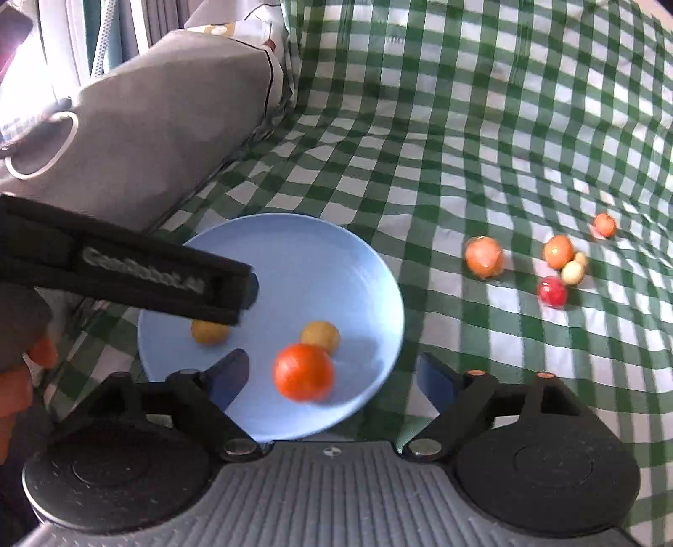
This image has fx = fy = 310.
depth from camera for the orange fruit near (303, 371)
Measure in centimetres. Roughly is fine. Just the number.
19

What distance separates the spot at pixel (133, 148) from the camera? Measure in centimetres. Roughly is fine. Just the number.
25

